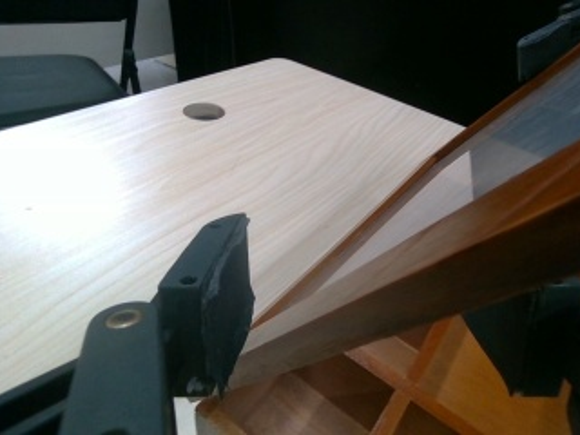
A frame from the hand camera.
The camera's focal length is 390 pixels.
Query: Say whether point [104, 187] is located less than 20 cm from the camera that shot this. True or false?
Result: False.
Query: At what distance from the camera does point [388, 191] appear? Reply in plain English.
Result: About 40 cm from the camera.
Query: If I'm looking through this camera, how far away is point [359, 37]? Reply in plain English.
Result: Roughly 104 cm from the viewpoint.
